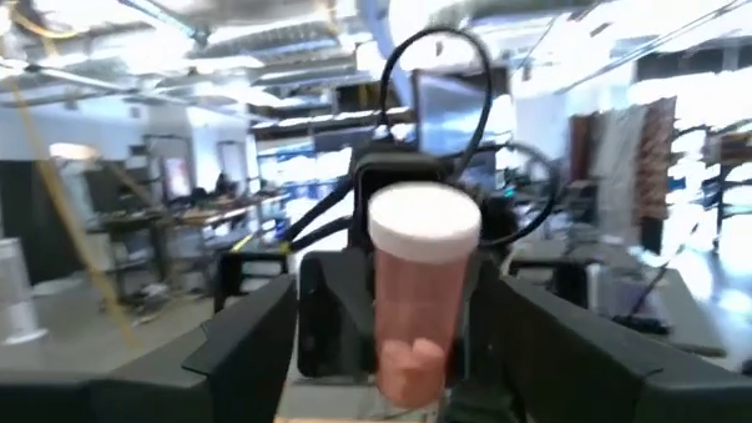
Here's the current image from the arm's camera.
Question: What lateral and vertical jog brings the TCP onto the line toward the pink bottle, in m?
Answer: right by 0.005m and down by 0.009m

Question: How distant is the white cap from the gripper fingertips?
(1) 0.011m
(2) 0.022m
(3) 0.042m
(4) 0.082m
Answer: 2

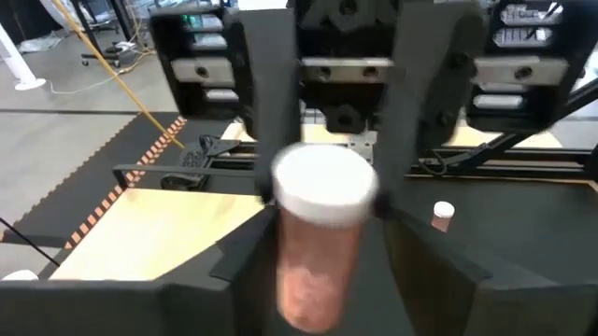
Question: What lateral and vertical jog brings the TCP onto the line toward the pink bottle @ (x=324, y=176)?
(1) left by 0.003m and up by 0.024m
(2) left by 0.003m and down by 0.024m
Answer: 1

